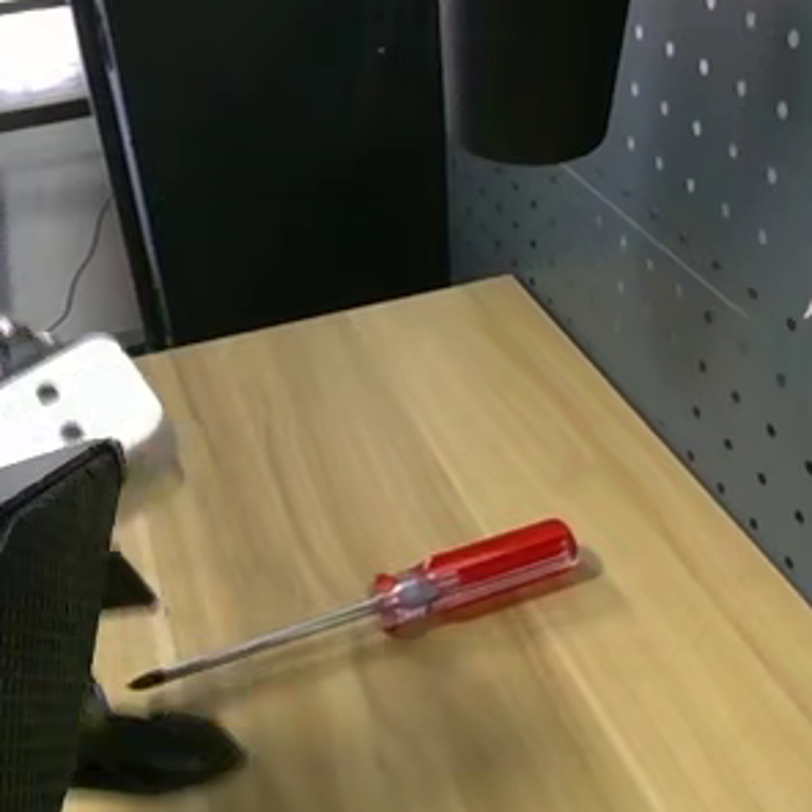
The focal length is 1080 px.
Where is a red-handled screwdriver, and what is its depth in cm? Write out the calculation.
Pixel: (489, 574)
Opposite edges: (137, 687), (576, 548)
Apparent span = √((576 - 137)² + (687 - 548)²) = 460 px
Physical span ≈ 17.7 cm
Depth = focal length · physical span / apparent span = 1080 · 17.7 / 460 = 41.6 cm
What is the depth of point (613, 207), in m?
0.515
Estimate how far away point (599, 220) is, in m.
0.533
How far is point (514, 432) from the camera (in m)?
0.509
